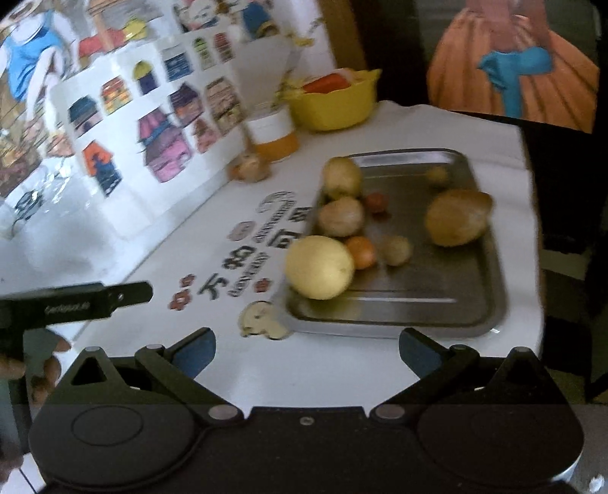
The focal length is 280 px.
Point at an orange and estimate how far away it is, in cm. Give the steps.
Pixel: (361, 249)
Endpoints: (355, 236), (368, 267)
Apparent span = √((368 - 355)² + (267 - 236)²) = 34 px
Real span ≈ 3.2 cm
Depth = focal length · real span / apparent span = 280 · 3.2 / 34 = 26.4 cm
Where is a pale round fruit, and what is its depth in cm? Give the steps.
Pixel: (319, 266)
Endpoints: (286, 262), (353, 273)
Apparent span = √((353 - 286)² + (273 - 262)²) = 68 px
Real span ≈ 6.0 cm
Depth = focal length · real span / apparent span = 280 · 6.0 / 68 = 24.7 cm
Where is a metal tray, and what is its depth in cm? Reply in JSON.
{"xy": [448, 292], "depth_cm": 22.6}
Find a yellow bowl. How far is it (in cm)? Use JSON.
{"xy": [342, 108], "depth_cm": 47.0}
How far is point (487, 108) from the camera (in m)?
0.640
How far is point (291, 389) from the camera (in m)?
0.211
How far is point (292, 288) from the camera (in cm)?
26.9
